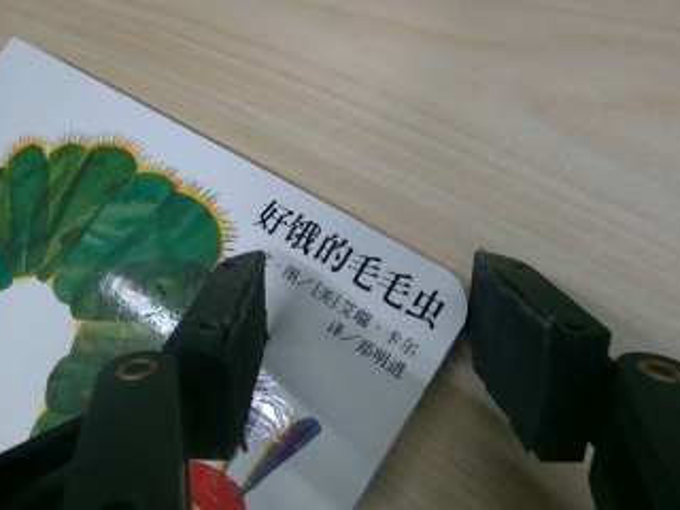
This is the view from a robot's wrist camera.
The z-distance from the camera to the cover at (88,264) is 14.3 centimetres.
The z-distance from the camera to the spot at pixel (542,83) is 12.3 centimetres.
The z-distance from the camera to the spot at pixel (313,464) is 11.0 centimetres.
